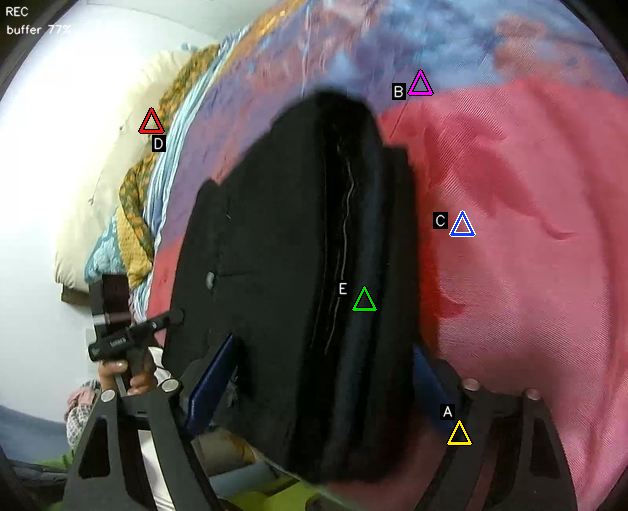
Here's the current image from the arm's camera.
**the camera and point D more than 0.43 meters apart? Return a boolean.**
true

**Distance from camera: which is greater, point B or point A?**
point B

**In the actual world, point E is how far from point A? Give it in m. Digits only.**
0.060

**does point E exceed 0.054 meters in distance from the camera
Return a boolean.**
true

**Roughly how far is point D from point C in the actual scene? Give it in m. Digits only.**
1.521

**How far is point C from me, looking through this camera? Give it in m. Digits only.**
0.093

